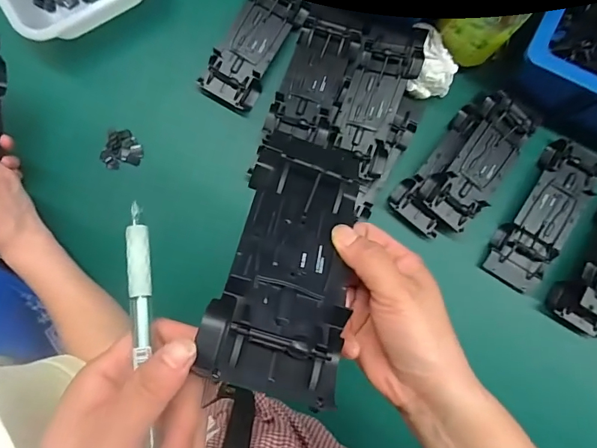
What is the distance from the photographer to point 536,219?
541mm

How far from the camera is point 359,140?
0.525 metres

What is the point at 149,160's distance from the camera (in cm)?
55.8

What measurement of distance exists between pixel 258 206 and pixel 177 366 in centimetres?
10.8

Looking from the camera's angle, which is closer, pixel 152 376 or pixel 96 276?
pixel 152 376

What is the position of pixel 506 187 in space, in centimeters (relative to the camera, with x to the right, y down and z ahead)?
(27.4, -4.8, 56.9)

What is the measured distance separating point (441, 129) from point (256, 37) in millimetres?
267

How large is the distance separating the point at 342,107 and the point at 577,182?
0.313 meters

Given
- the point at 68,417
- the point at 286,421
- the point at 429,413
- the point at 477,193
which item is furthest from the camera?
the point at 477,193

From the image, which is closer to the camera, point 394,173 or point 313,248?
point 313,248

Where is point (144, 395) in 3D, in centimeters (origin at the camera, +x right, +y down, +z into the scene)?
(-7.0, 7.8, 19.6)

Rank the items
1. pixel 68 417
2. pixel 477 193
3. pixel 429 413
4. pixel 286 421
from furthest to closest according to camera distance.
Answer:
pixel 477 193 → pixel 286 421 → pixel 429 413 → pixel 68 417

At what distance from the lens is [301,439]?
420 mm

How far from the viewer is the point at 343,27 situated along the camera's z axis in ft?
1.808

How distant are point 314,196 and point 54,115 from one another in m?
0.428

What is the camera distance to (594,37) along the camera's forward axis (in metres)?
0.532

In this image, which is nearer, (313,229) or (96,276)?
(313,229)

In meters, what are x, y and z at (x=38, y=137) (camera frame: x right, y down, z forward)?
(-0.328, -0.109, 0.541)

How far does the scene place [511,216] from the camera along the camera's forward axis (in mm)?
551

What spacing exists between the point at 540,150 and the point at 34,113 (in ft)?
2.151

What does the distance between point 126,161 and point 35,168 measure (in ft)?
0.359

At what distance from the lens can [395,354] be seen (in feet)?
0.821

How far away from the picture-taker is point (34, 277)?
477mm
